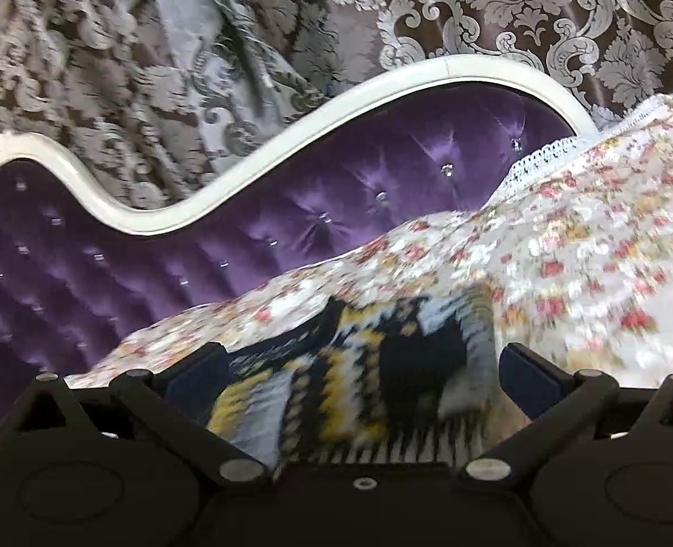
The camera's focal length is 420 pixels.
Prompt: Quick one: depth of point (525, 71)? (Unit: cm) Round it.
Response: Approx. 46 cm.

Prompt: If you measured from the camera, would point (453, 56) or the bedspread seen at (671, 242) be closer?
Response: The bedspread seen at (671, 242).

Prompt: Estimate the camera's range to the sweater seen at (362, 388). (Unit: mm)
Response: Approx. 287 mm.

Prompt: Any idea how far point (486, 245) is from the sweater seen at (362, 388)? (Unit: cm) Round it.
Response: Approx. 20 cm.

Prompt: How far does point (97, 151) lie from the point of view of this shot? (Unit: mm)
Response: Approx. 628 mm.

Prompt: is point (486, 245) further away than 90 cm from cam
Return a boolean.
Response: False

